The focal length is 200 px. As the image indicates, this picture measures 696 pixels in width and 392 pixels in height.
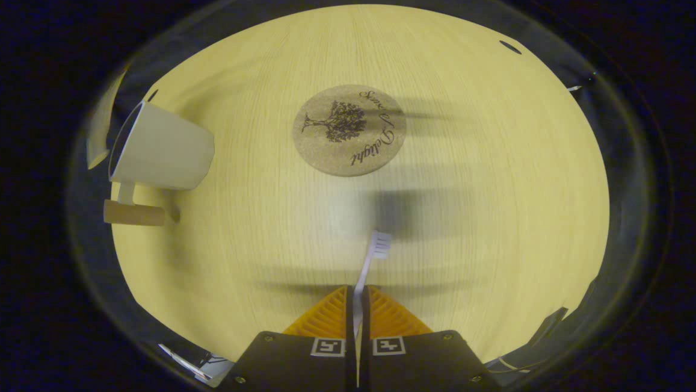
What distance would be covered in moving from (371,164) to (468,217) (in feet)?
0.30

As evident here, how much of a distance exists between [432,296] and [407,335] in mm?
75

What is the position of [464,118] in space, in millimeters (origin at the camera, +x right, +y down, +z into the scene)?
(101, -79, 136)

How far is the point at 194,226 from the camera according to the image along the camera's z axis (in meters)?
0.16

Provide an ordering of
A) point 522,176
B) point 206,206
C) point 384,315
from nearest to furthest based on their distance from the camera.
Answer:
point 384,315 → point 522,176 → point 206,206

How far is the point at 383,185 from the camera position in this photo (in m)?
0.14

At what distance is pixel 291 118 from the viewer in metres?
0.15

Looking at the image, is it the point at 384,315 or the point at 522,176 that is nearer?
the point at 384,315

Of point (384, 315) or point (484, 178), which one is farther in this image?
point (484, 178)

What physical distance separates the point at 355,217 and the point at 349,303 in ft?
0.23

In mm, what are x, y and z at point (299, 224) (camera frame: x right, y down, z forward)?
(-38, 25, 144)

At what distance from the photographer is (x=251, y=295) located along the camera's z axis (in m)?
0.14

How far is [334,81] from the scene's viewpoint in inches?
5.99

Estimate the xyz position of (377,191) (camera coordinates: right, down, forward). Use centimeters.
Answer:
(2.2, -0.4, 14.1)

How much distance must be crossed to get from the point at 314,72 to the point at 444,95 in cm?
12.8

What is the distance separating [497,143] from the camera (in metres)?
0.13

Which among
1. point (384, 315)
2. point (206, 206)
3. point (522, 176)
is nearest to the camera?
point (384, 315)

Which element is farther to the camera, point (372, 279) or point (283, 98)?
point (283, 98)

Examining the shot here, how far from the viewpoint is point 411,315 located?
3.48 inches

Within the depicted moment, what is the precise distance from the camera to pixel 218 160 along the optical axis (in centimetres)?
15.8

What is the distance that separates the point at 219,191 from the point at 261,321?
150 millimetres

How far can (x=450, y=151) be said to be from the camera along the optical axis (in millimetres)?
136

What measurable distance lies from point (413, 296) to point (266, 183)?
16.1 centimetres
